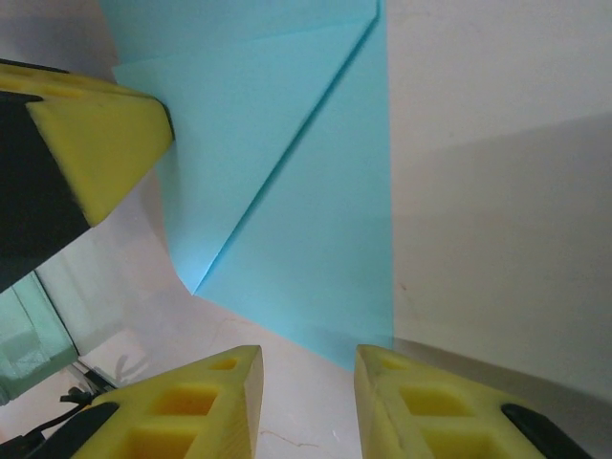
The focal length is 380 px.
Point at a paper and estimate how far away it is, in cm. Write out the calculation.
Location: (274, 174)
Opposite edges: (247, 33), (321, 354)
Size in pixels = sqrt((321 - 247)^2 + (354 - 33)^2) = 329 px
True size ≈ 9.6 cm
Depth = focal length * true size / size in pixels = 380 * 9.6 / 329 = 11.1 cm
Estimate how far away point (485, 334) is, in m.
0.08
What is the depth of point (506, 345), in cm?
7.8
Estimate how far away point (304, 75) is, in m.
0.08
